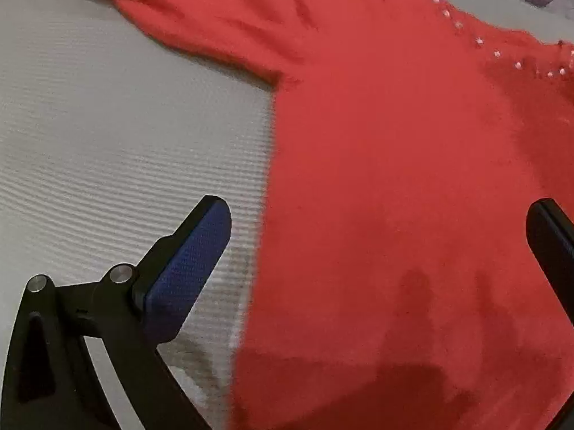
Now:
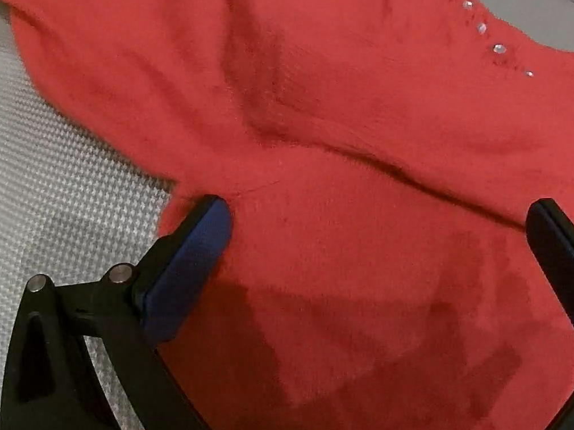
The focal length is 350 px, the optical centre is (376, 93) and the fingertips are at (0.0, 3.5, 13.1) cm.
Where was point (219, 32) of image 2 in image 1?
[291, 6]
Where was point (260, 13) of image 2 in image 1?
[306, 3]
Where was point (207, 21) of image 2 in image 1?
[283, 0]
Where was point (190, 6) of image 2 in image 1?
out of view
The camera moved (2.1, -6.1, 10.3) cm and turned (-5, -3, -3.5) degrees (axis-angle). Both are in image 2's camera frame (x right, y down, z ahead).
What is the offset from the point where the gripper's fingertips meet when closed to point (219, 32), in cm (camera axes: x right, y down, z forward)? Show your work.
Same point in image 1: (291, 6)
Lens distortion: significant, but it mostly cancels in the depth
With the camera's turn undone = (291, 6) rotated by (5, 3, 3.5) degrees = (315, -31)
Disparity in x = 315 - 219 = 96 px
Pixels from centre = 315 - 376 = -61 px
Depth = (focal length * move right - pixels from centre * move ahead) / disparity = (350 * 2.1 - (-61) * 10.3) / 96 = (735 - (-628.3)) / 96 = 1363.3 / 96 = 14.2 cm
Right of the camera ~ -7.0 cm
Down from the camera ~ -2.7 cm
From the fingertips = (right, down, depth) - fingertips = (-7.0, -2.7, 14.2) - (0.0, 3.5, 13.1) = (-7.0, -6.2, 1.1) cm
Between the fingers? no
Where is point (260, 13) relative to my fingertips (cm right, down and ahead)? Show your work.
Same point in image 1: (306, 3)
Lens distortion: small
With the camera's turn undone = (306, 3) rotated by (5, 3, 3.5) degrees = (330, -33)
Disparity in x = 330 - 260 = 70 px
Pixels from centre = 330 - 376 = -46 px
Depth = (focal length * move right - pixels from centre * move ahead) / disparity = (350 * 2.1 - (-46) * 10.3) / 70 = (735 - (-473.8)) / 70 = 1208.8 / 70 = 17.3 cm
Right of the camera ~ -6.1 cm
Down from the camera ~ -4.2 cm
From the fingertips = (right, down, depth) - fingertips = (-6.1, -4.2, 17.3) - (0.0, 3.5, 13.1) = (-6.1, -7.7, 4.2) cm
Between the fingers? no
